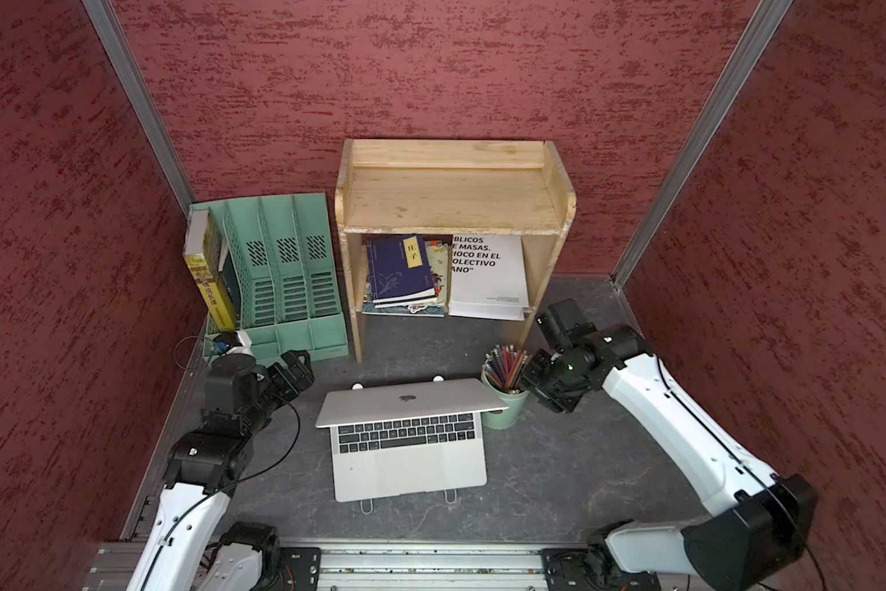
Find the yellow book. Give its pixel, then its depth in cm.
(201, 250), 90.9 cm
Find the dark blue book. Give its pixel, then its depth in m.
(399, 268), 0.905 m
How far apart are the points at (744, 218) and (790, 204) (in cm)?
9.5
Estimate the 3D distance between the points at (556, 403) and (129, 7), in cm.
103.4
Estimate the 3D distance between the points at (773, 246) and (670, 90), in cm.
37.7
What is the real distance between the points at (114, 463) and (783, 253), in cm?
130.0
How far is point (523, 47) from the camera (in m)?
0.797
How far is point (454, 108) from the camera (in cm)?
88.6
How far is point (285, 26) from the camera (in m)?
0.771
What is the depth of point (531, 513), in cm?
82.2
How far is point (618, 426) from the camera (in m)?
0.940
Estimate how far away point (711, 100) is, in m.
0.870
